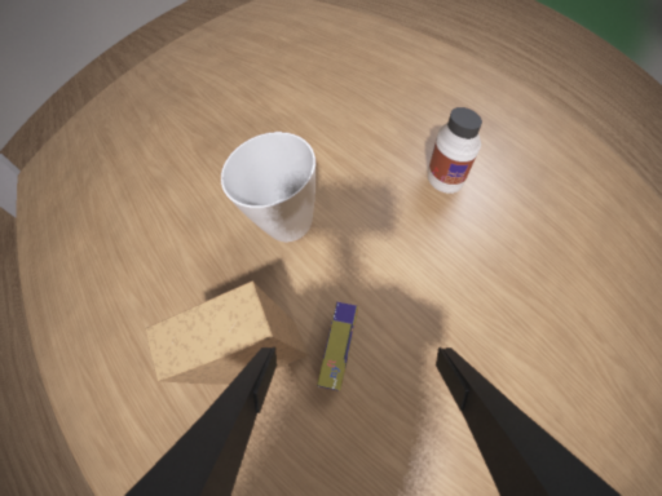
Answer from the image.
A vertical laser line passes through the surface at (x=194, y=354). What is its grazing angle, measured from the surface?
90°
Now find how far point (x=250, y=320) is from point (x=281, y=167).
17.3 centimetres
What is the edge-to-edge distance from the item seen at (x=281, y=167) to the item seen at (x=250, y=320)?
6.6 centimetres
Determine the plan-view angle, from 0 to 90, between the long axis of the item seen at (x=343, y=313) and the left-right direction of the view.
77°
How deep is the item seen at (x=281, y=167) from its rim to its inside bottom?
8.0 centimetres
